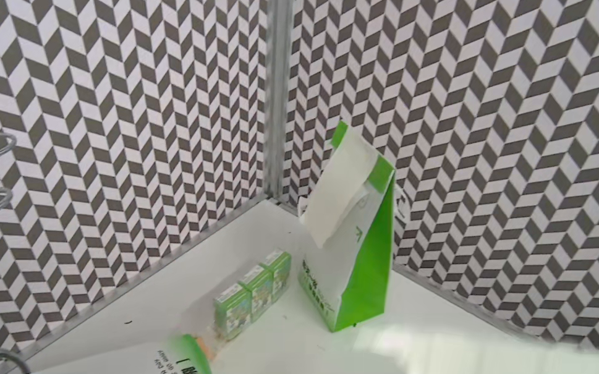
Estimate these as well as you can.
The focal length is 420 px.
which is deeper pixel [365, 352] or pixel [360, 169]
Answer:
Pixel [365, 352]
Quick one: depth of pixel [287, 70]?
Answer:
0.786m
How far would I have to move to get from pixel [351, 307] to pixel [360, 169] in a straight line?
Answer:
0.209m
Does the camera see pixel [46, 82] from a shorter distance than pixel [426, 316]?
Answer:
Yes
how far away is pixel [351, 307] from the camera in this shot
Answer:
0.617m
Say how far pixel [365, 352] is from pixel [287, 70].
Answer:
0.468m
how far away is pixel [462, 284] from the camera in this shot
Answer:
0.746m
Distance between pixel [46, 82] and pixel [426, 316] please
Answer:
0.617m
